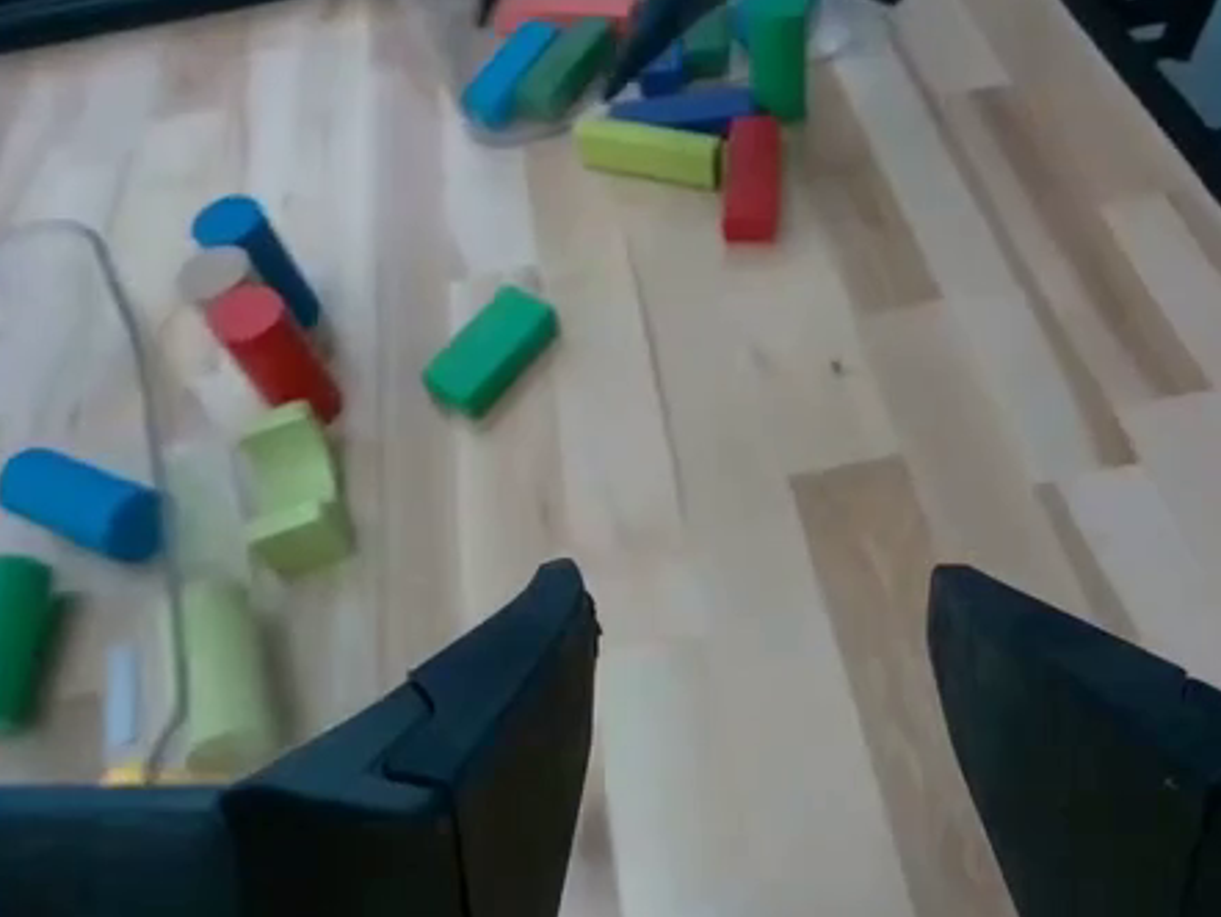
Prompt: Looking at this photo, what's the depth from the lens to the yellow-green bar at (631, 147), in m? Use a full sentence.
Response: The distance from the camera to the yellow-green bar at (631, 147) is 0.443 m.

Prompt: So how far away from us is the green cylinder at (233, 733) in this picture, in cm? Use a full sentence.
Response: The estimated depth of the green cylinder at (233, 733) from the camera is 29.0 cm.

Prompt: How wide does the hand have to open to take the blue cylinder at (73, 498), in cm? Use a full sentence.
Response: The estimated width of the blue cylinder at (73, 498) is 2.8 cm.

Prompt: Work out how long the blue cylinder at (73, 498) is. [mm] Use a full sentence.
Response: The longest side of the blue cylinder at (73, 498) is approximately 67 mm.

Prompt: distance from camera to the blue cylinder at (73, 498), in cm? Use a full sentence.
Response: Looking through the camera, the blue cylinder at (73, 498) is about 34.2 cm away.

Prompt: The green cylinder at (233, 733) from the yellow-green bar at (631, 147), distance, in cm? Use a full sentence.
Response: The distance from the green cylinder at (233, 733) to the yellow-green bar at (631, 147) is 31.2 cm.

